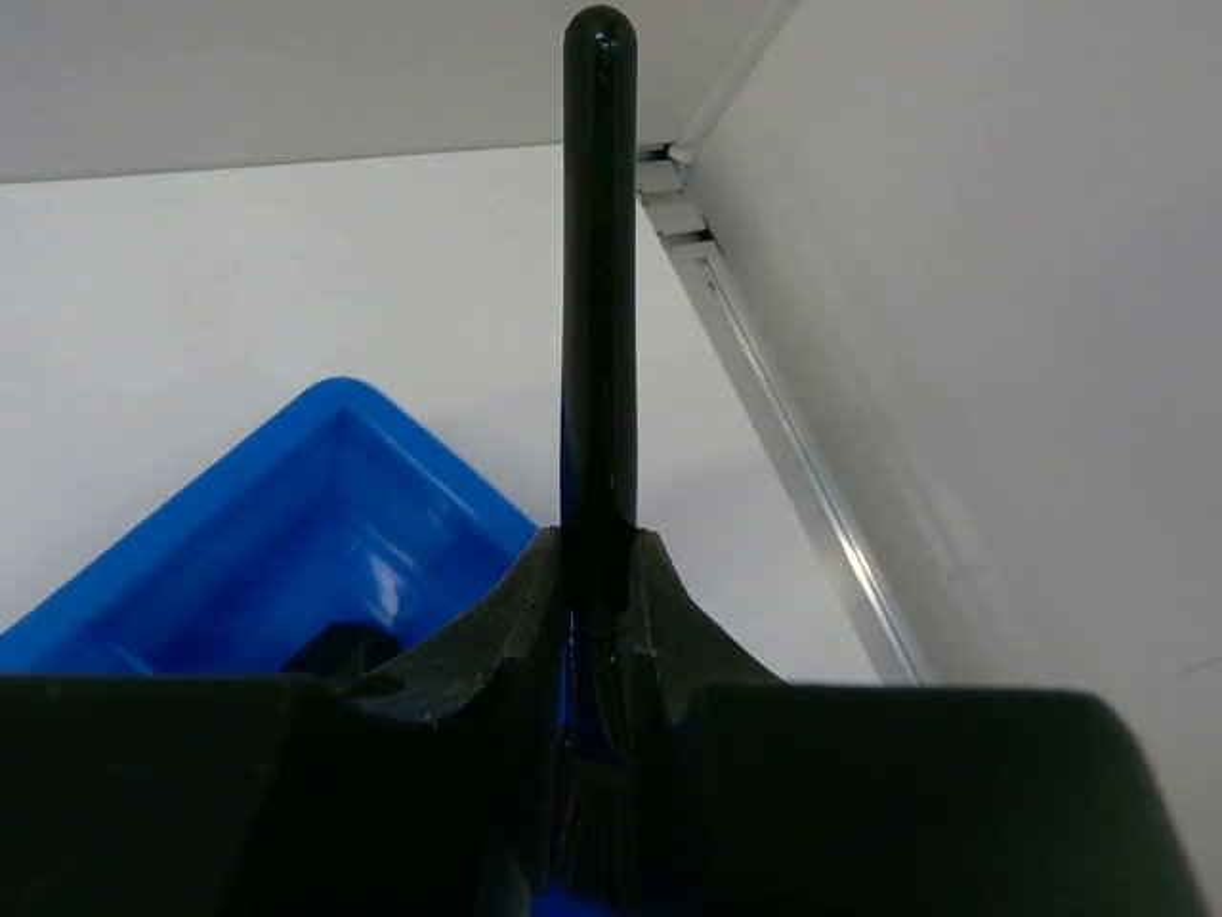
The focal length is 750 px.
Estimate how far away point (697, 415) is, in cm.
37.0
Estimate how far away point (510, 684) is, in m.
0.075
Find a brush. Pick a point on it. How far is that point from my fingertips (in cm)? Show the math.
Where the fingertips would meet: at (598, 549), depth: about 14.9 cm
Brush: at (592, 344), depth: about 13.1 cm
Forward = object depth - fingertip depth = 13.1 - 14.9 = -1.8 cm
Right of the fingertips: about 0.0 cm
Down from the fingertips: about -3.8 cm
Straight-line distance = sqrt(forward^2 + right^2 + down^2) = sqrt((-1.8)^2 + 0.0^2 + (-3.8)^2) = 4.2 cm
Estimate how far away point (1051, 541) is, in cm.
34.6
